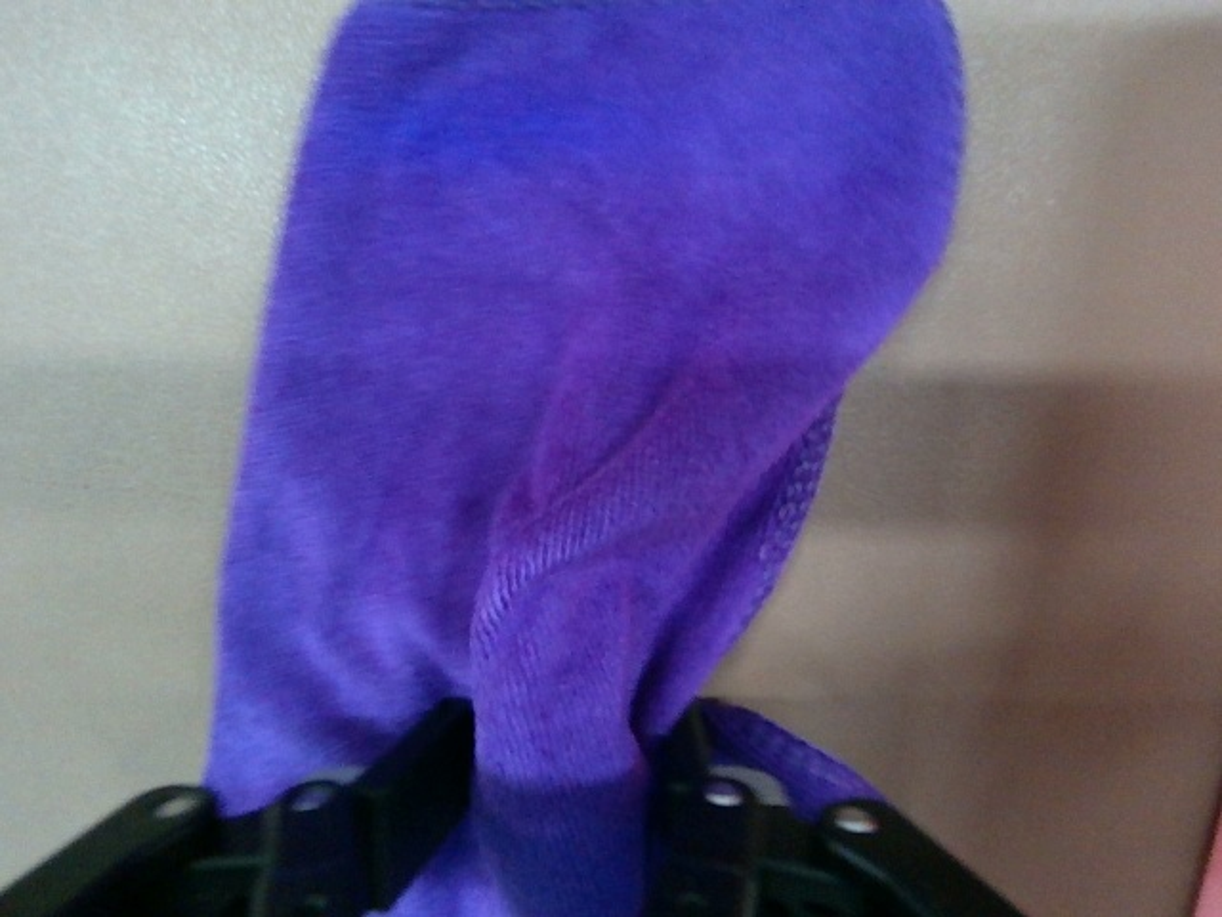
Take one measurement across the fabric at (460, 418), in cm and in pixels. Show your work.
Real size ≈ 10.3 cm
Opposite edges: (254, 378), (816, 488)
Size in the image = √((816 − 254)² + (488 − 378)²) = 573 px
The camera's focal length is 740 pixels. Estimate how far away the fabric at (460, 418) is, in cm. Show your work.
Depth = focal length × real size / size in the image = 740 × 10.3 / 573 = 13.3 cm
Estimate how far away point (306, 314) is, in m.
0.129
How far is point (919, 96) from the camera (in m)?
0.118
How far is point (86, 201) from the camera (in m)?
0.132
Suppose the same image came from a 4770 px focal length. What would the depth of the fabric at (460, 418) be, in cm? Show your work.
Depth = focal length × real size / size in the image = 4770 × 10.3 / 573 = 85.7 cm
